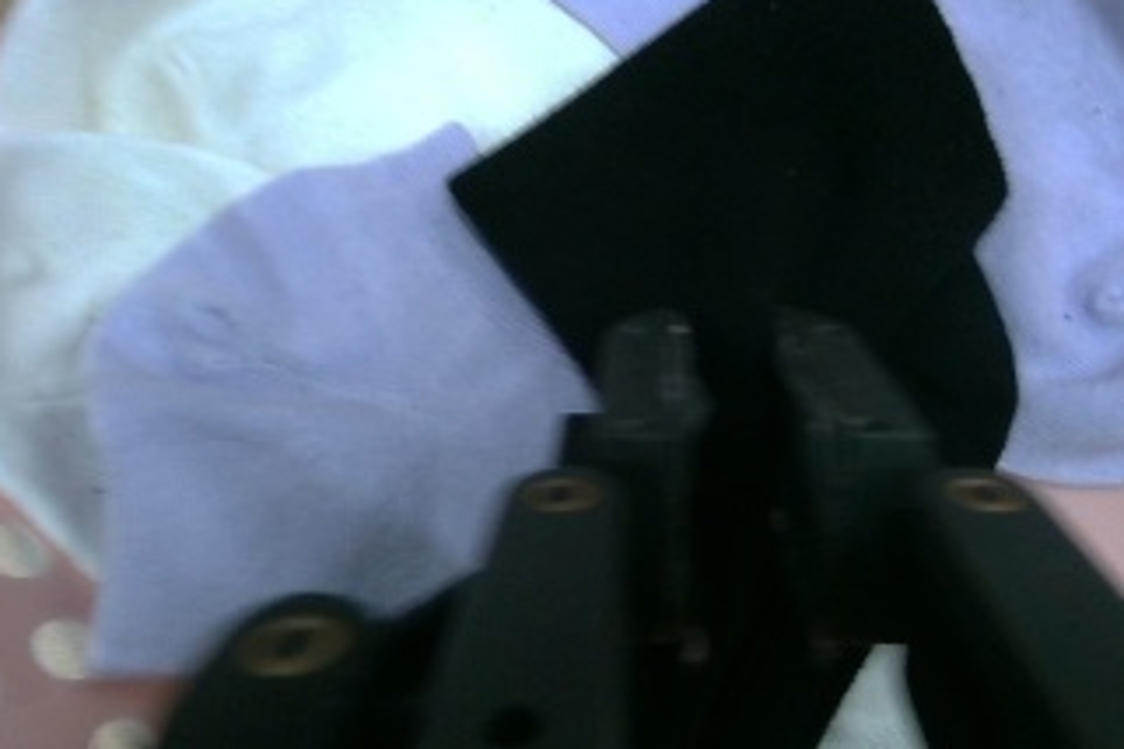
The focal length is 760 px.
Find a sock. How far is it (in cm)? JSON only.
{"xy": [334, 383], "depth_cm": 12.0}
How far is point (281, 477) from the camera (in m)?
0.109
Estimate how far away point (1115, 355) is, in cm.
13.1
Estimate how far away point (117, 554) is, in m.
0.097
